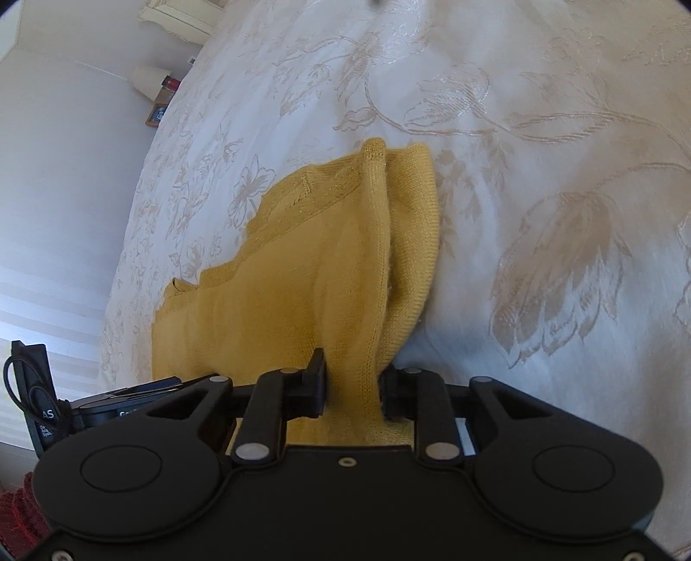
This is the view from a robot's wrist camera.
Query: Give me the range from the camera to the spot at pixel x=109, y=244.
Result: 1.303 meters
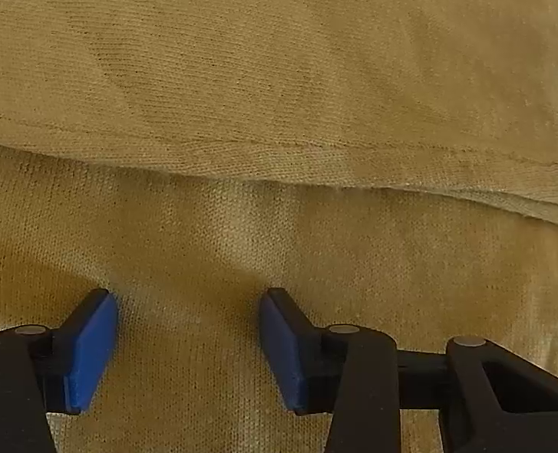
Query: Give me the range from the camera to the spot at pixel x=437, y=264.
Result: 0.162 meters
